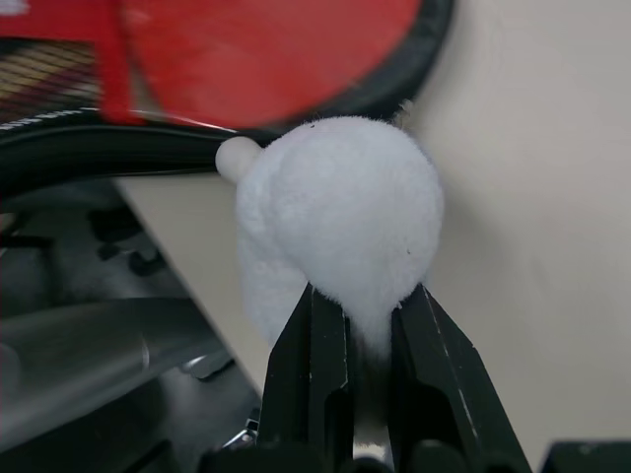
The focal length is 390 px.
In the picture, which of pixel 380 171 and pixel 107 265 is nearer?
pixel 380 171

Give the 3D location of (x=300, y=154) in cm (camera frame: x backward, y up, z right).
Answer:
(-7.5, 1.6, -0.2)

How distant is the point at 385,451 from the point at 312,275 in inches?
1.43

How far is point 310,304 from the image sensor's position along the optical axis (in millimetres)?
72

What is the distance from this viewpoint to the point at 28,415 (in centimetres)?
30.8

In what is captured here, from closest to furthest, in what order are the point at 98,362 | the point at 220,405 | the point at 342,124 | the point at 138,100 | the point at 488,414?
the point at 488,414, the point at 342,124, the point at 138,100, the point at 98,362, the point at 220,405

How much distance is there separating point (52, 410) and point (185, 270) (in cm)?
26.4

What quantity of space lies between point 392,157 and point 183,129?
0.391ft

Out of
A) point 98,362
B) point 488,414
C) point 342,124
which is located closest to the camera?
point 488,414

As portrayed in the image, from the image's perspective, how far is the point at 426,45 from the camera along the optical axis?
18.0 cm

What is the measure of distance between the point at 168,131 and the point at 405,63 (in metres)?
0.111

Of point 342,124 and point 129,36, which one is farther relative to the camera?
point 129,36

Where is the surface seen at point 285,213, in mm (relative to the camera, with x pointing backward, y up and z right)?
(-74, 4, -5)

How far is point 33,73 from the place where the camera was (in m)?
0.166

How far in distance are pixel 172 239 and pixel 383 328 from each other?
0.415 feet

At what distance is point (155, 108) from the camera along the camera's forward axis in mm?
168

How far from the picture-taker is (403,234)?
0.231 ft

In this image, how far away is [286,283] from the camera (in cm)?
8.8

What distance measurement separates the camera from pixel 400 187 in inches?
2.81

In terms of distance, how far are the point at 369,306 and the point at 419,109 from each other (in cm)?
14.6

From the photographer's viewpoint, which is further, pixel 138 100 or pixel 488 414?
pixel 138 100

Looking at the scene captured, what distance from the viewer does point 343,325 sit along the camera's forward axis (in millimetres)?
66

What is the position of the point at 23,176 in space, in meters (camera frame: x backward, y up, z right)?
(-0.165, 0.026, -0.124)
